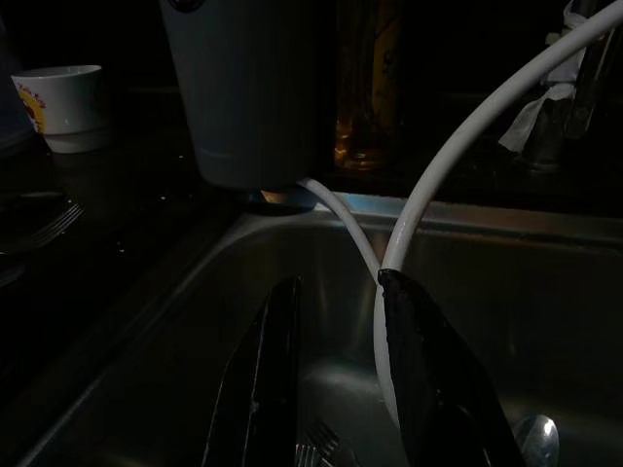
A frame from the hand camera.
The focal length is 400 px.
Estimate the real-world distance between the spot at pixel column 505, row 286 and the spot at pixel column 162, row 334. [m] 0.262 m
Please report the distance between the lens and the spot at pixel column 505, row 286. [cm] 31.6 cm
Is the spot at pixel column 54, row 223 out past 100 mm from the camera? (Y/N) Y
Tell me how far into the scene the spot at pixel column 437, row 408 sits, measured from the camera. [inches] 2.6 in
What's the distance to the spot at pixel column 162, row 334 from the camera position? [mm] 254 mm
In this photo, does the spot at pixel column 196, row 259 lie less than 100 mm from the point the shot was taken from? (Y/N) N
